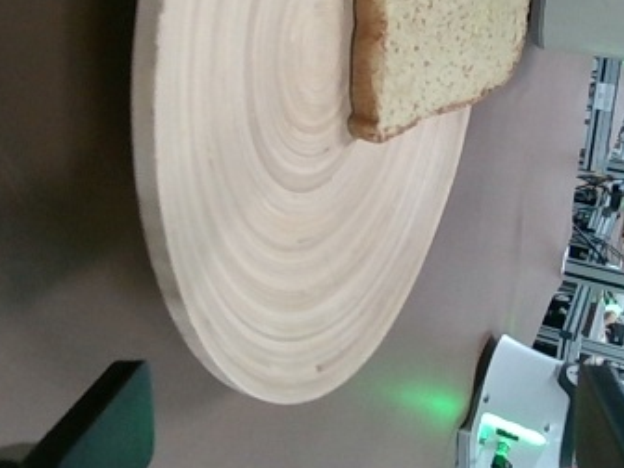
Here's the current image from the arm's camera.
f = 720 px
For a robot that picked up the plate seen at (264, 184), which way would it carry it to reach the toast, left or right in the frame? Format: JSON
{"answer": "right"}
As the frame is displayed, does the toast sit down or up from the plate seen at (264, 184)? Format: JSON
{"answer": "up"}
